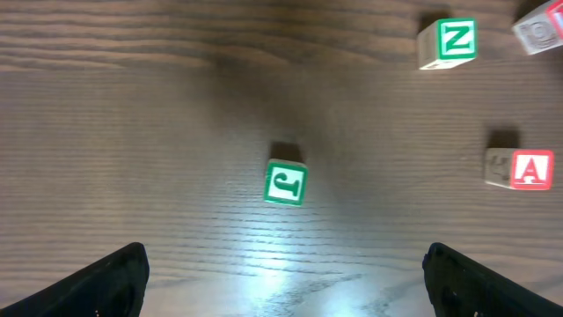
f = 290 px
Could you work out how far sideways the hand has to go to line up with the cube near (446, 40)? Measure in millimeters.
Right by 118 mm

Advance the TCP 400 mm along its approach direction: would it remain short of the cube near (446, 40)?
No

Vertical misalignment, gripper frame, to the cube near (446, 40): how much and which way? Measure in millimeters.
Up by 59 mm

